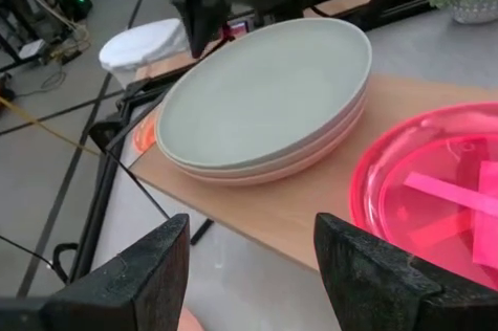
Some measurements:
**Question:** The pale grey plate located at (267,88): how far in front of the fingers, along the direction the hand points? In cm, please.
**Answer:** The forward distance from the fingertips along the gripper's pointing direction to the pale grey plate located at (267,88) is 25.1 centimetres.

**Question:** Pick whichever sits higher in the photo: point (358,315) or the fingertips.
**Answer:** In the photo, the fingertips appear higher than point (358,315).

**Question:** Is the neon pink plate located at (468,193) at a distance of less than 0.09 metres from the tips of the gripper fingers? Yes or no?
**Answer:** no

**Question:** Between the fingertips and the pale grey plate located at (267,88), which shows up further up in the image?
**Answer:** In the image, the pale grey plate located at (267,88) appears further up.

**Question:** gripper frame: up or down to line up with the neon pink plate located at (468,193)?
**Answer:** For pointing at the neon pink plate located at (468,193), the required vertical shift in the tool frame is down.

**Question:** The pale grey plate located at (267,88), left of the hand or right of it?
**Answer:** In the photo, the pale grey plate located at (267,88) is found to the right of the gripper.

